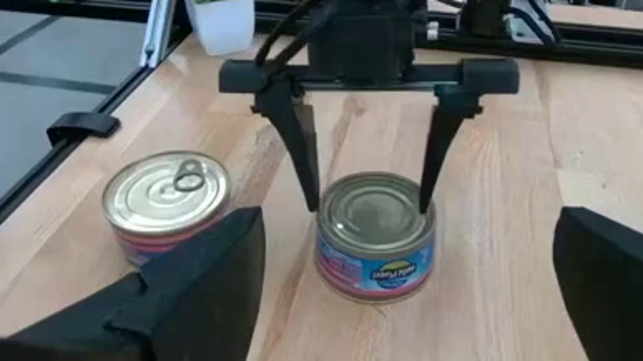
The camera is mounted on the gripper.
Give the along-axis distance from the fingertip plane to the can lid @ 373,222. about 0.210 m
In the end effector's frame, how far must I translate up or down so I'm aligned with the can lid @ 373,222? down 0.119 m
